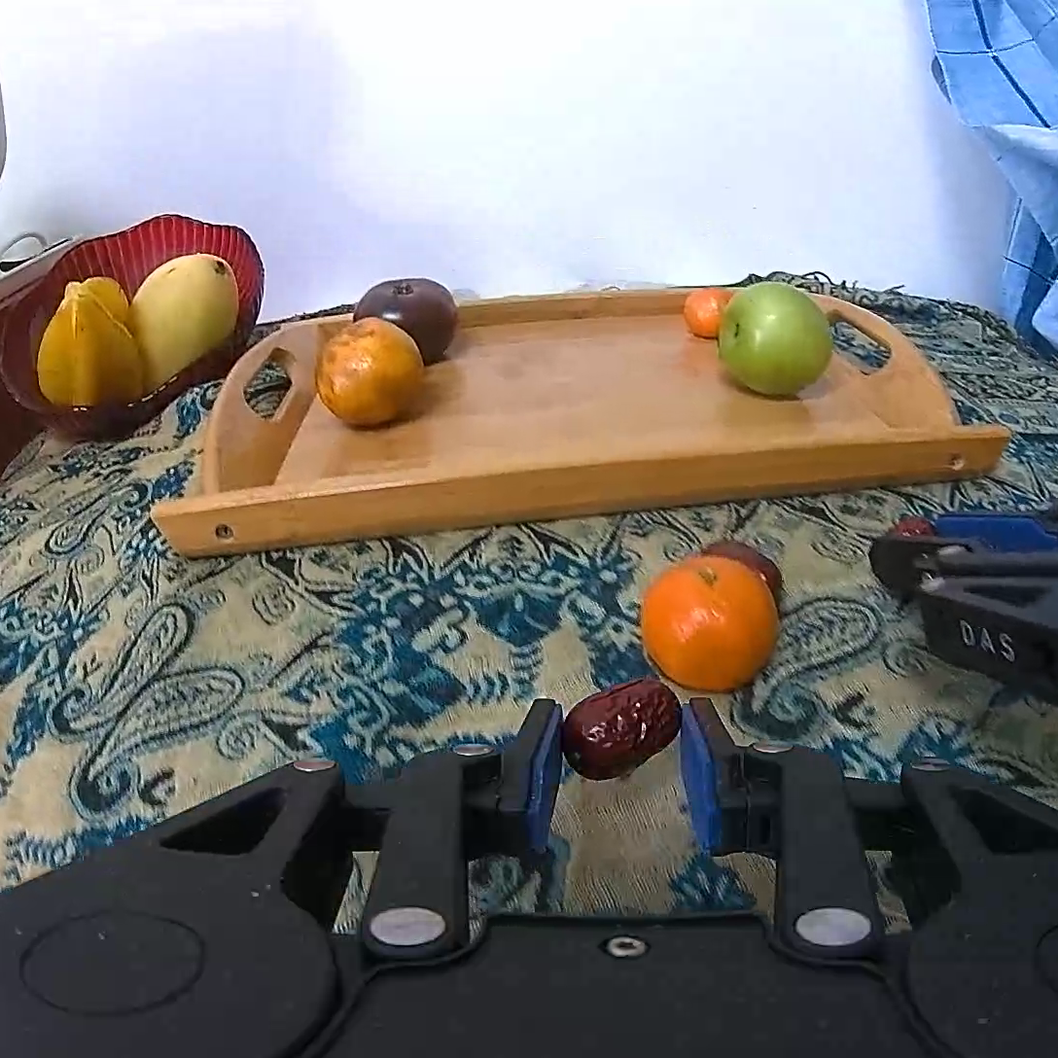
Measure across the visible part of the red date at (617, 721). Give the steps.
Actual size ≈ 1.7 cm
Endpoints: (602, 691), (639, 764)
Size in pixels = sqrt((639 - 602)^2 + (764 - 691)^2) = 82 px
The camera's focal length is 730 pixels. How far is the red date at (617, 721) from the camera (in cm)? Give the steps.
Distance from the camera = focal length * actual size / size in pixels = 730 * 1.7 / 82 = 15.1 cm
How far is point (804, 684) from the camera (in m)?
0.22
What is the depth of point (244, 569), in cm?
26.4
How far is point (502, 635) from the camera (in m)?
0.24
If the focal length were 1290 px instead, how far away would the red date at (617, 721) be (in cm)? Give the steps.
Distance from the camera = focal length * actual size / size in pixels = 1290 * 1.7 / 82 = 26.7 cm
